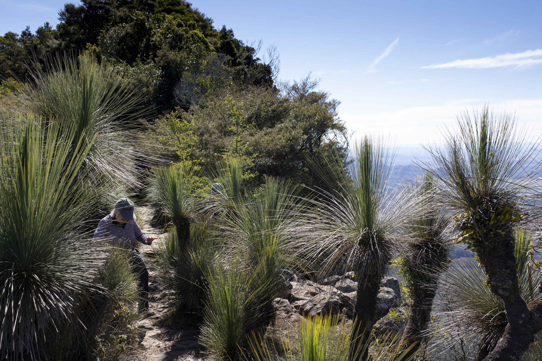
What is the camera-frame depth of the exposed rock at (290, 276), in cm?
577.0
